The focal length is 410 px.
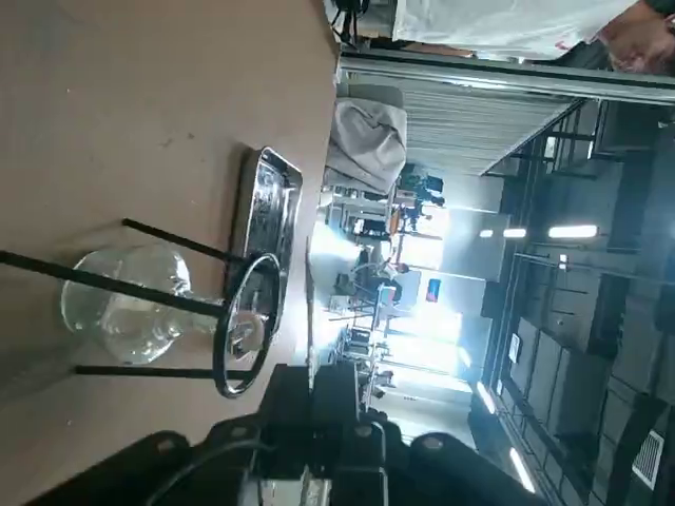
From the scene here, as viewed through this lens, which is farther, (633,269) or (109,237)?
(633,269)

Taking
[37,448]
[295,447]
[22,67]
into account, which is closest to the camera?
[295,447]

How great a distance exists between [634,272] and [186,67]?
4.781 metres

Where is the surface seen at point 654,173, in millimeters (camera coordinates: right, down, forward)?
(3096, -830, 3990)

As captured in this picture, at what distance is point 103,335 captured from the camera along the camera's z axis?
244 mm

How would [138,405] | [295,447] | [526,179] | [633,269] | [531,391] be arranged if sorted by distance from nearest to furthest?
1. [295,447]
2. [138,405]
3. [633,269]
4. [531,391]
5. [526,179]

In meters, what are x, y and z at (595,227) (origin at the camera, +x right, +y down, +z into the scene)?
(2.923, -0.347, 4.648)

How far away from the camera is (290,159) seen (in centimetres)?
65.3

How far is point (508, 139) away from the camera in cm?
485.3

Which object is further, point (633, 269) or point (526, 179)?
point (526, 179)

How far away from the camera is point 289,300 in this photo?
0.785 metres

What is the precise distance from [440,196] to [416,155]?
74.6 centimetres

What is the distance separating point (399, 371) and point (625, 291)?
10.523 ft

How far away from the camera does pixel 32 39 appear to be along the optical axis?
0.202 m

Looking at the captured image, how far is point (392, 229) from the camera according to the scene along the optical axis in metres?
5.933

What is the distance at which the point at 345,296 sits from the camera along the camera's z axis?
6.260 metres

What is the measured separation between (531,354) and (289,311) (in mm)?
5638

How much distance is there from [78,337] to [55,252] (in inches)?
2.46

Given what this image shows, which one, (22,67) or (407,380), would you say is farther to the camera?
(407,380)

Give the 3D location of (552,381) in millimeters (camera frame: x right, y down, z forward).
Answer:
(2609, 1530, 5001)

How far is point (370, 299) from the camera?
619.4 cm

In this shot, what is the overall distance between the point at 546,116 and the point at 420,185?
189.7 cm

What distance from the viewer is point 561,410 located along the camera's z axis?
4744mm
